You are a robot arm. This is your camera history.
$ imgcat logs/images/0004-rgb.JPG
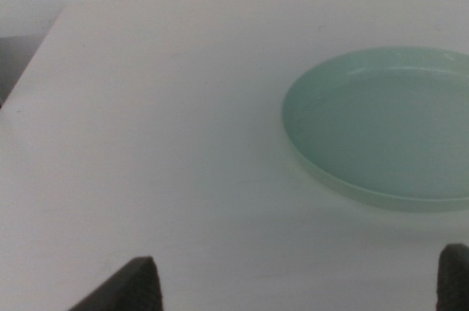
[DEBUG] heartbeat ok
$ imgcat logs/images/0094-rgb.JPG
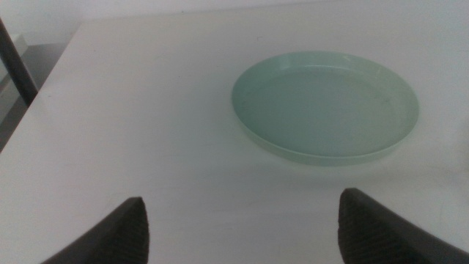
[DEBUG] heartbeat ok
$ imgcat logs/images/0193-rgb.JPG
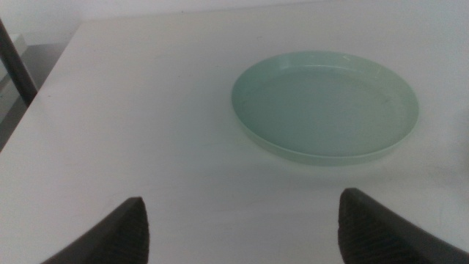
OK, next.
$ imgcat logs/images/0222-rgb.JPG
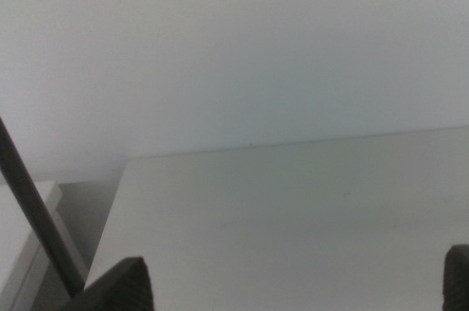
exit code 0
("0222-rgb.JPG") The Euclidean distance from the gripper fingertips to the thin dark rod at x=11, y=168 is 39.2 cm.
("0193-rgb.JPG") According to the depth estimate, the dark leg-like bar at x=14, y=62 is 38.3 cm from the camera.
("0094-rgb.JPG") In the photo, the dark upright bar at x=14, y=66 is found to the left of the gripper.
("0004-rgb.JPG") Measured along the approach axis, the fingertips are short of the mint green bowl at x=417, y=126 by 24.6 cm.
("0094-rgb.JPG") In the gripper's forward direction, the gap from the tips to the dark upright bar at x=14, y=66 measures 28.5 cm.
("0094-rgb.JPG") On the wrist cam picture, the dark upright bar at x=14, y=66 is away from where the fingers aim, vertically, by 0.6 cm up.
